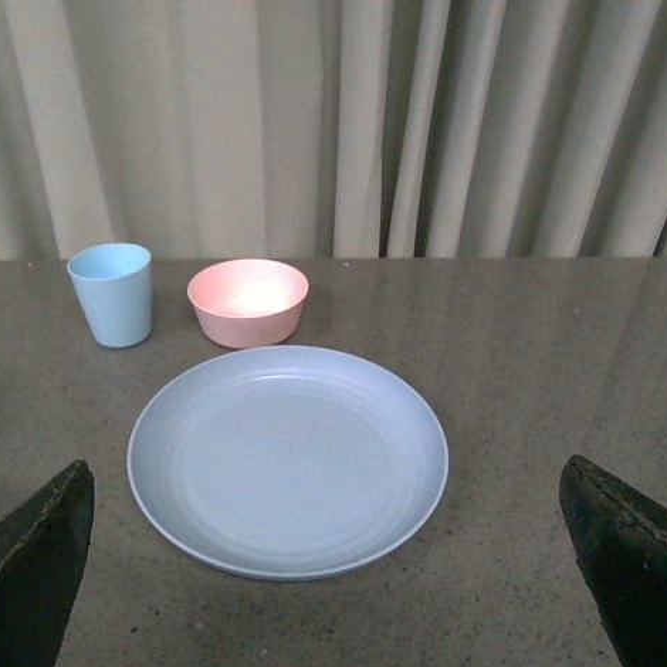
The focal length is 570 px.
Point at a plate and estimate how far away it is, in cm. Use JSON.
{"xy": [285, 461], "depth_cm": 40.6}
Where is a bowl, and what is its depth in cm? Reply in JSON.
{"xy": [247, 298], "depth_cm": 60.6}
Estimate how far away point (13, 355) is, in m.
0.54
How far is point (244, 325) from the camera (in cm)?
51.3
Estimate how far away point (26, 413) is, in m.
0.47
